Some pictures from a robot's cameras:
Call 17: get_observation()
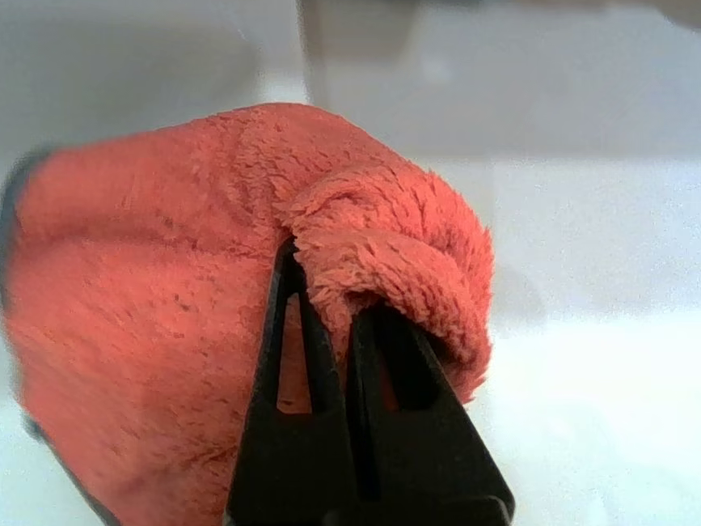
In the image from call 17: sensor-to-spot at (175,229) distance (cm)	11.8
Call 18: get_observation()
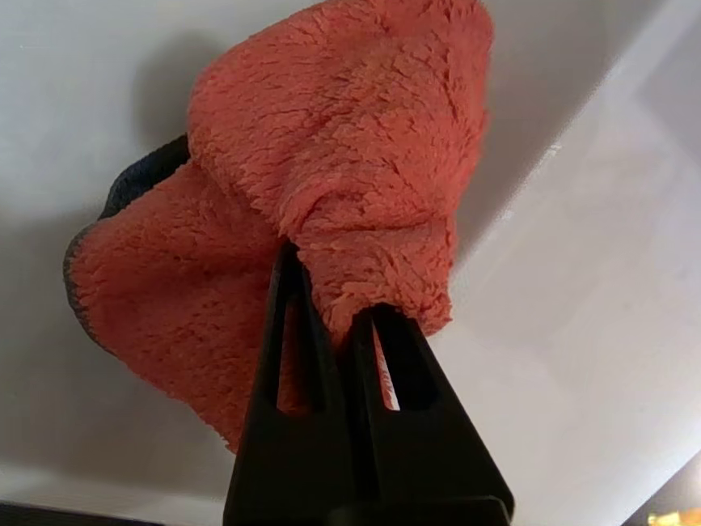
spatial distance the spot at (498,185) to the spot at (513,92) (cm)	3.8
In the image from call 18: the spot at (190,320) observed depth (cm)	12.1
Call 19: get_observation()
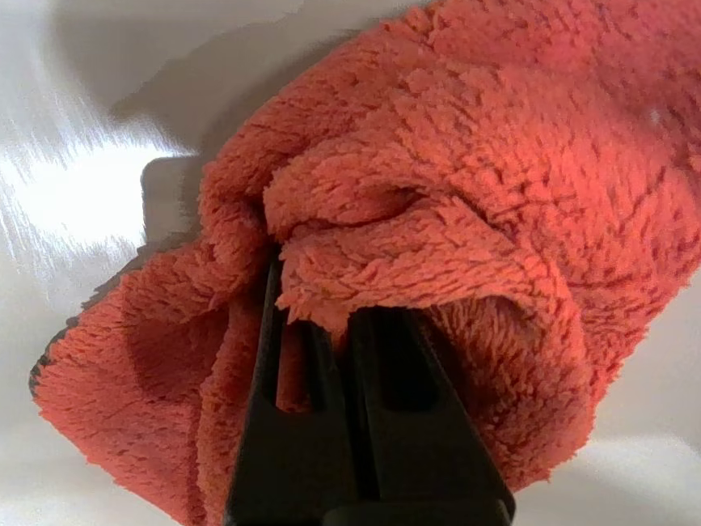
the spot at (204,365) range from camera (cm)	12.7
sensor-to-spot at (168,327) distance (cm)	12.1
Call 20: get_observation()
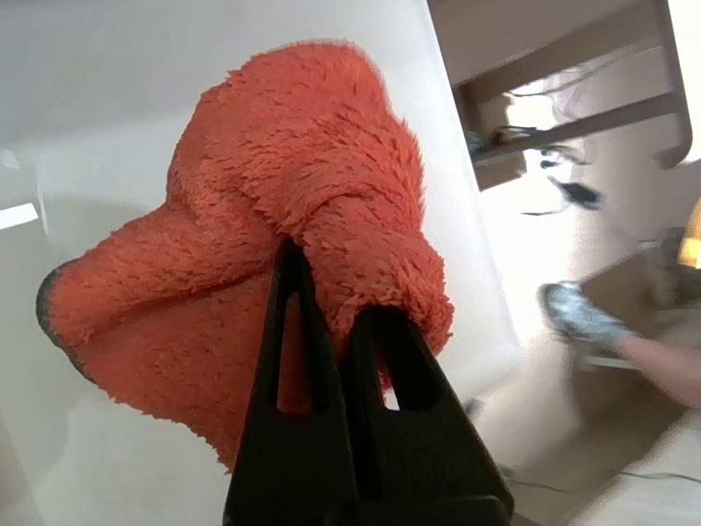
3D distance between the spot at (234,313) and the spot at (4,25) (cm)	25.6
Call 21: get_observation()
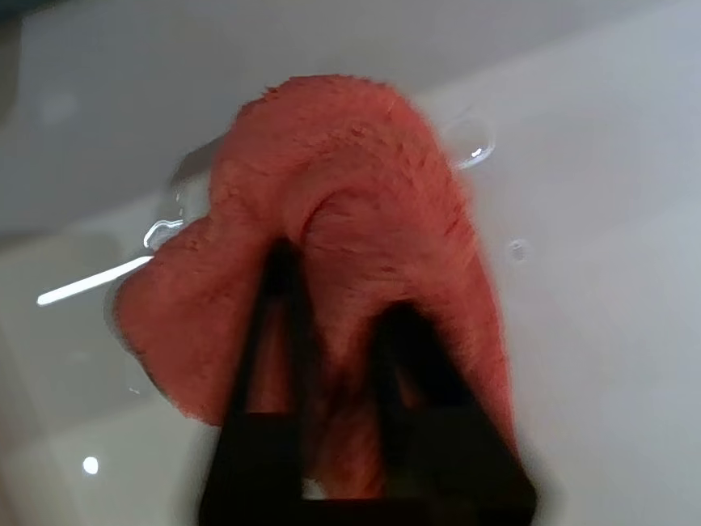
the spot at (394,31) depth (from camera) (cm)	20.0
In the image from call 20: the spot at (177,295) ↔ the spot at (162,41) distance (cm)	23.6
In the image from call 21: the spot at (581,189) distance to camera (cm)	21.0
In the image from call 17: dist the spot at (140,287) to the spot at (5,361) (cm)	10.3
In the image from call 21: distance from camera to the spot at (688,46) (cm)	21.1
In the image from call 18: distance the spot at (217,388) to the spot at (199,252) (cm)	3.2
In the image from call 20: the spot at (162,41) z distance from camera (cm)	30.0
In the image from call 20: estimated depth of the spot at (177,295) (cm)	12.3
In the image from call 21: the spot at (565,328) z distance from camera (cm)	21.2
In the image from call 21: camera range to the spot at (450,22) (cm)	20.3
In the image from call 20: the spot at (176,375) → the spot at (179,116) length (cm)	22.6
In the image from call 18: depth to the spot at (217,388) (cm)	11.9
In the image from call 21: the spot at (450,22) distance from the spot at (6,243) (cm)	19.2
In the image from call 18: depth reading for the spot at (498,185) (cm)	23.4
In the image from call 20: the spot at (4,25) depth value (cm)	26.1
